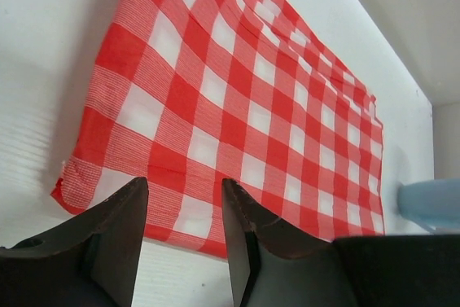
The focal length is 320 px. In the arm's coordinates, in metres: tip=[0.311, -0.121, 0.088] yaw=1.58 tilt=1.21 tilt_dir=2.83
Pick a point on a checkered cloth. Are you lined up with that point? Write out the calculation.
Checkered cloth: pixel (248, 98)
Going straight down, the gripper lands at: (114, 195)
Gap right in the image ≈ 0.124 m
Gap up in the image ≈ 0.094 m
Image right, in the arm's axes = (cos(yaw), sin(yaw)) = (cos(1.58), sin(1.58)) = (-0.009, 1.000)
Image up, in the arm's axes = (-sin(yaw), cos(yaw)) = (-1.000, -0.009)
Move = gap right × image right + gap up × image up = 0.124 × (-0.009, 1.000) + 0.094 × (-1.000, -0.009) = (-0.095, 0.123) m
Goal = tip + move = (0.311, -0.121) + (-0.095, 0.123) = (0.216, 0.002) m
Length of the move = √((-0.095)² + 0.123²) = 0.155 m
Lined up (within 0.02 m)? 0.155 ≥ 0.02, so no
